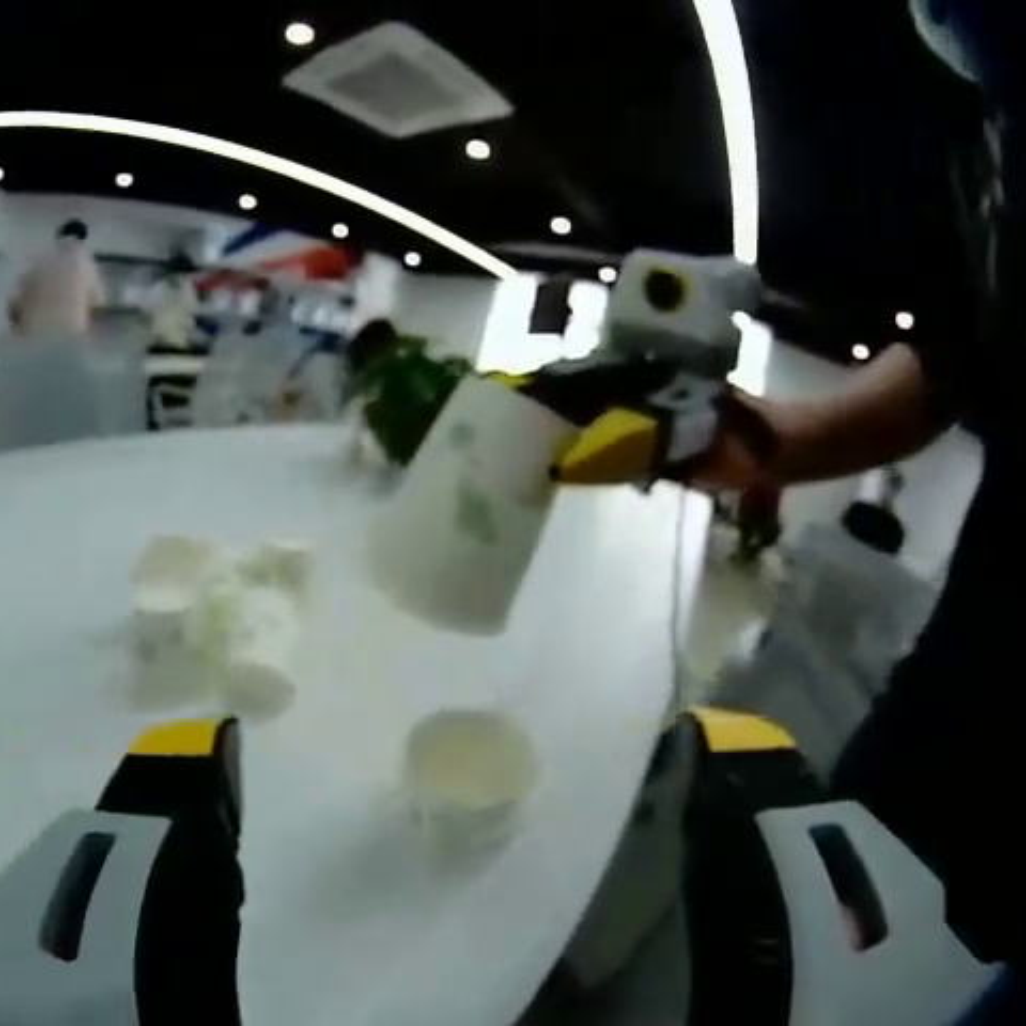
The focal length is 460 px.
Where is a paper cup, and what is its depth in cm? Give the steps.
Position in the image: (456, 533)
Edges: (421, 617), (513, 392)
Size in pixels = √((513 - 421)² + (617 - 392)²) = 243 px
Actual size ≈ 8.6 cm
Distance from the camera = focal length × actual size / size in pixels = 460 × 8.6 / 243 = 16.3 cm
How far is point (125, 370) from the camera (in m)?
2.079
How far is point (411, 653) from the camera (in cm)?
43.0
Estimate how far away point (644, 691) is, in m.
0.435
